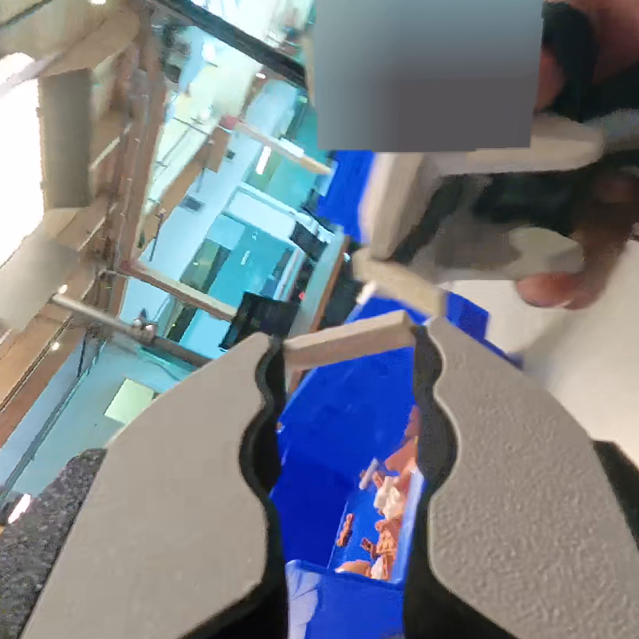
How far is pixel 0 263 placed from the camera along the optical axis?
2.983 feet

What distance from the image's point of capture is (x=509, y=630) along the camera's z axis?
62 millimetres

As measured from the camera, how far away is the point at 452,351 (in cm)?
11.5

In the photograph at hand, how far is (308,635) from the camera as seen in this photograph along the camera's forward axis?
410 mm

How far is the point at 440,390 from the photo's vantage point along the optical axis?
10.5cm
